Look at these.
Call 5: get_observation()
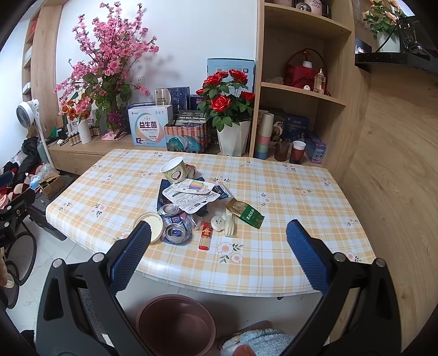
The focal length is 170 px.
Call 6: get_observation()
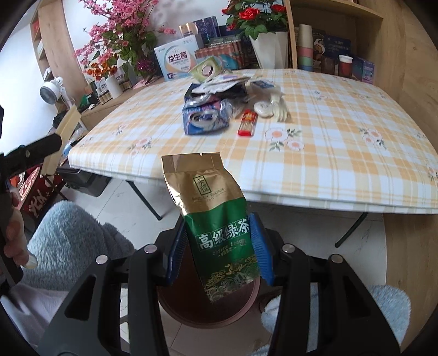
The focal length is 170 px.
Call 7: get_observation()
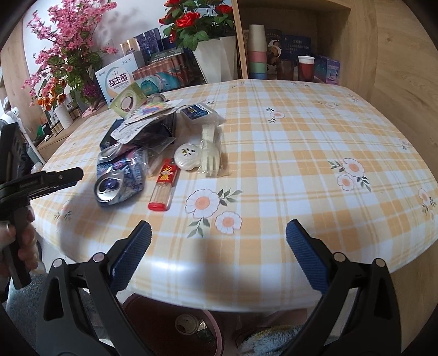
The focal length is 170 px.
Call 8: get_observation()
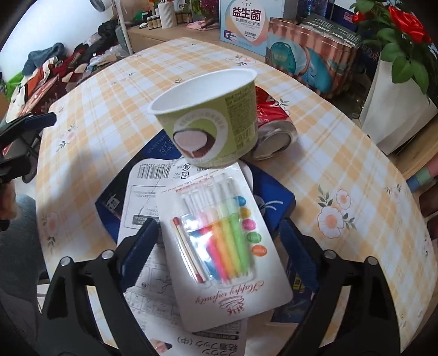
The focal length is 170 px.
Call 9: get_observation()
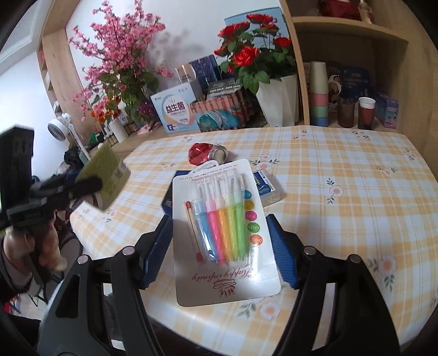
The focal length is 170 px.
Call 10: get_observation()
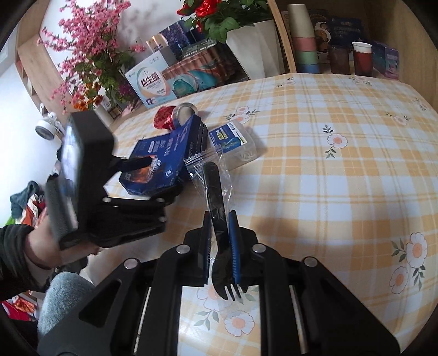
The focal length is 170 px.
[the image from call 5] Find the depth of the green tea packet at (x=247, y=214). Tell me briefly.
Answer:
The depth is 46 cm.
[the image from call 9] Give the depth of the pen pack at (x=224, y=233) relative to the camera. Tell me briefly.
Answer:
Somewhere near 11 cm.
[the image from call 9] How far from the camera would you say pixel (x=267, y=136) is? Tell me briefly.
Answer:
50 cm, roughly.
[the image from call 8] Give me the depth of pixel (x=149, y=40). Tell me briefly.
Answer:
Approximately 71 cm.
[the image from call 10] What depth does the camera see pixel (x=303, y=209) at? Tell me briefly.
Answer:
About 15 cm from the camera.
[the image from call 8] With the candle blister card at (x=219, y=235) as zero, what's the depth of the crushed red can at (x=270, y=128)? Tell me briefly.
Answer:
5 cm more distance.
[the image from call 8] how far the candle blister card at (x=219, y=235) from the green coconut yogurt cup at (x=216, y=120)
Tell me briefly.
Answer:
roughly 7 cm
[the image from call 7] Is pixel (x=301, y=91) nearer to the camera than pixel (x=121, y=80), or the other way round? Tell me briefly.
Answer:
Pretty sure it's pixel (x=301, y=91).
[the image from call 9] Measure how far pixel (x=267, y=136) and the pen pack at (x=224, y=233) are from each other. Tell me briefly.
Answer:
Around 45 cm.
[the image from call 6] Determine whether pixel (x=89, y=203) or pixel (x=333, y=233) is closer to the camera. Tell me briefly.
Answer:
pixel (x=333, y=233)
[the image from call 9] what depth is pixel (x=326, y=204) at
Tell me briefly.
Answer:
That's 26 cm.
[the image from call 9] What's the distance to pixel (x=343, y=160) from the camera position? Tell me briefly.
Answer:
It's about 32 cm away.
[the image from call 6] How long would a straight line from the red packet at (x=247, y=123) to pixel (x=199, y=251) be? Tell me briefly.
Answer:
That's roughly 24 cm.
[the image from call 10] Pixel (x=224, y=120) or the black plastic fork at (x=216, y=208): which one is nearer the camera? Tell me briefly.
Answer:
the black plastic fork at (x=216, y=208)
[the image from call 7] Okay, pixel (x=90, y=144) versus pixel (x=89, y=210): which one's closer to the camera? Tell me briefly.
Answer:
Going with pixel (x=89, y=210).
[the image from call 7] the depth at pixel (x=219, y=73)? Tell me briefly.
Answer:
I'd estimate 53 cm.
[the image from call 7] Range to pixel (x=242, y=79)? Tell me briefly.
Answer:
Around 50 cm.
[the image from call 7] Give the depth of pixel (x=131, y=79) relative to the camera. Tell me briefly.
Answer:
About 60 cm from the camera.
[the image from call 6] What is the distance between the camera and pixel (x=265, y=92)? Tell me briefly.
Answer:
35 cm, roughly.
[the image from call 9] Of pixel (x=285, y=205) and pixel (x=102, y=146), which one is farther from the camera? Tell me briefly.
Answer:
It would be pixel (x=285, y=205).
